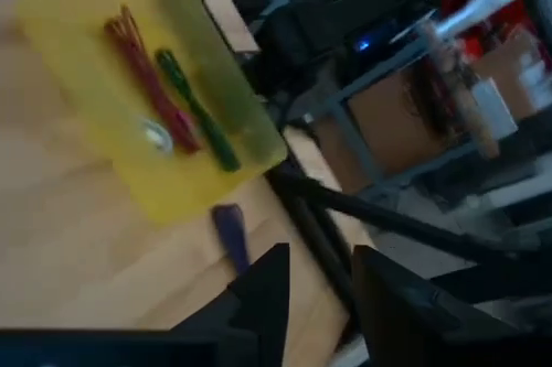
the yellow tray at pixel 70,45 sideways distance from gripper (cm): 20 left
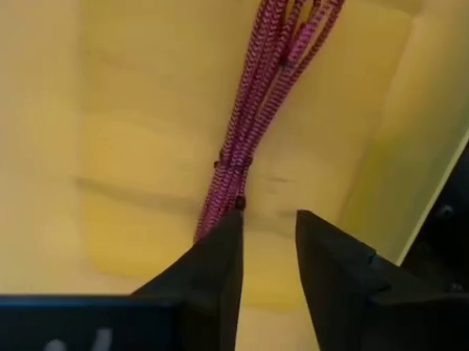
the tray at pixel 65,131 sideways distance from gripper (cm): 12 left
